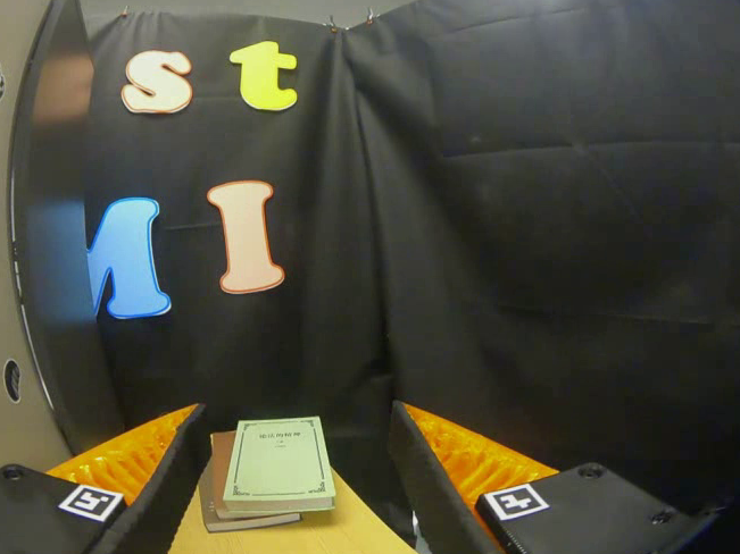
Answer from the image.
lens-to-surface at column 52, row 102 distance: 25.0 cm.
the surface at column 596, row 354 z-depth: 62.3 cm.
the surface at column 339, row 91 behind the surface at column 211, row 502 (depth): 36.6 cm.
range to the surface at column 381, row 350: 88.9 cm.
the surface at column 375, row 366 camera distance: 89.2 cm.
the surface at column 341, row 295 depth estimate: 84.7 cm.
